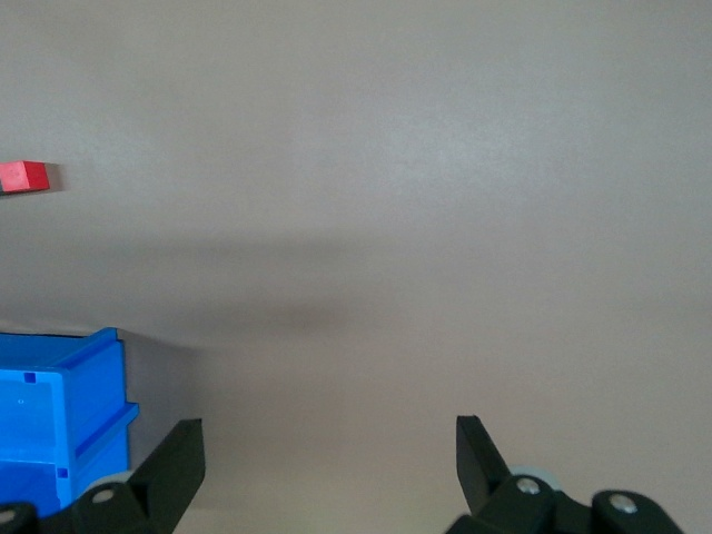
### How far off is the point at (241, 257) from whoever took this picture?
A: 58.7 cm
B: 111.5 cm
A: 58.7 cm

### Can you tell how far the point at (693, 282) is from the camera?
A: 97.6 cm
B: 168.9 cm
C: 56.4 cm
C: 56.4 cm

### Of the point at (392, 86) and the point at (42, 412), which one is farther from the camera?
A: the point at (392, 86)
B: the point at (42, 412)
B: the point at (42, 412)

